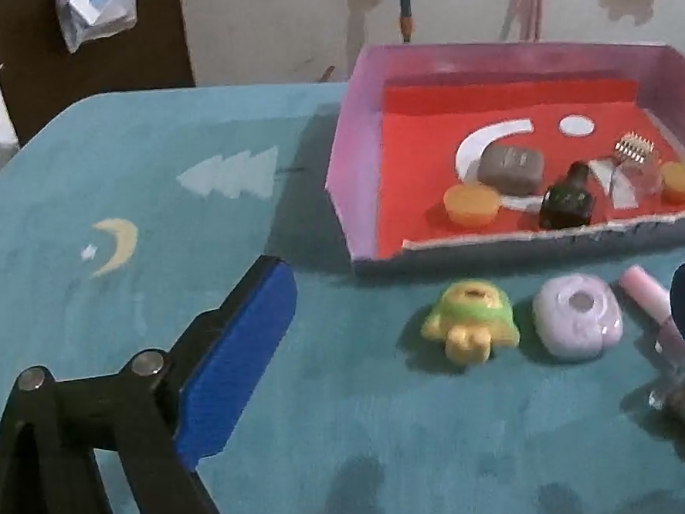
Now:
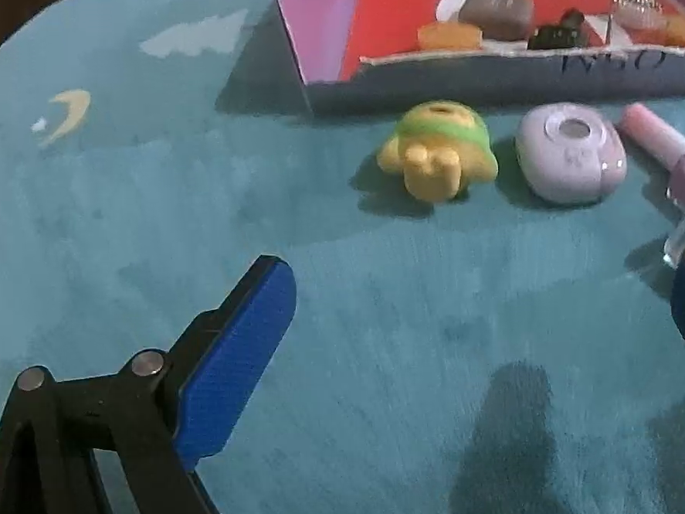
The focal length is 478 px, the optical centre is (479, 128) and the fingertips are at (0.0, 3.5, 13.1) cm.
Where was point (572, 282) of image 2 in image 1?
[578, 423]
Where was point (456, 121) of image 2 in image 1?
[487, 304]
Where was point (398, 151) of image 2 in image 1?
[439, 328]
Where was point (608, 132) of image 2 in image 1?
[608, 301]
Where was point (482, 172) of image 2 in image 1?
[507, 341]
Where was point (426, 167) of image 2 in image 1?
[464, 344]
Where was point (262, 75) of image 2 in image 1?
[303, 228]
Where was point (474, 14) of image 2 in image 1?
[492, 175]
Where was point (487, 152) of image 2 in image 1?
[511, 325]
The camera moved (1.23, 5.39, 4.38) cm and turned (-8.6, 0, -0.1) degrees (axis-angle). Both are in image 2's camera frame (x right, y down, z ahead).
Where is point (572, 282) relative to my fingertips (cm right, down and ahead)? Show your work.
Same point in image 1: (578, 423)
Lens distortion: too large to triangulate
Estimated depth ≈ 16.6 cm
Right of the camera ≈ 3.4 cm
Down from the camera ≈ 5.6 cm
Offset = (right, down, depth) − fingertips = (3.4, 5.6, 16.6) − (0.0, 3.5, 13.1) = (3.4, 2.1, 3.5) cm
Is that point where the fingertips would close? no
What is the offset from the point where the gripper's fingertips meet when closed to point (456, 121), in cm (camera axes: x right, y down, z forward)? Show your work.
Same point in image 1: (487, 304)
Lens distortion: too large to triangulate
Estimated depth ≈ 18.7 cm
Right of the camera = (x − centre x) × depth ÷ focal length = (456 − 479) × 18.7 ÷ 478 = -0.9 cm
Down from the camera = (y − centre y) × depth ÷ focal length = (121 − 128) × 18.7 ÷ 478 = -0.3 cm
Offset = (right, down, depth) − fingertips = (-0.9, -0.3, 18.7) − (0.0, 3.5, 13.1) = (-0.9, -3.8, 5.6) cm
Is that point where the fingertips would close? no
